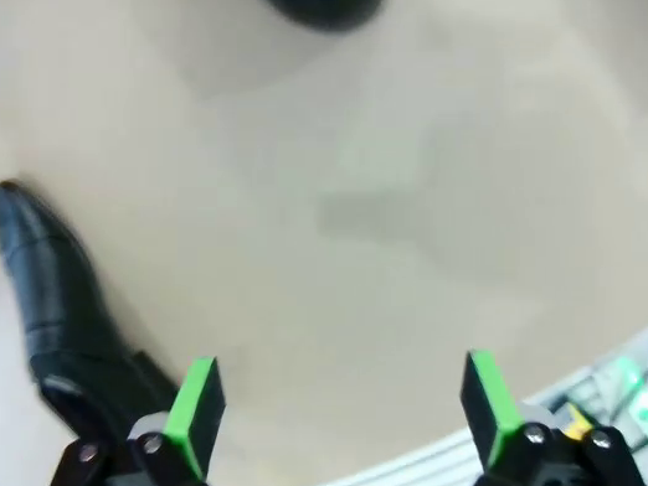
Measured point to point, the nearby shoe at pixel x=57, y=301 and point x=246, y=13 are 254 mm apart.
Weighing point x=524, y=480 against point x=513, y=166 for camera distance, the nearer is point x=524, y=480.
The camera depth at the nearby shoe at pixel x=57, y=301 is 304 mm.
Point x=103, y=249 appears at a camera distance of 347 mm.
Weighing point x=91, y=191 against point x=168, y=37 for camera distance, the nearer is point x=168, y=37.
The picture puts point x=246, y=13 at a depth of 277 mm.
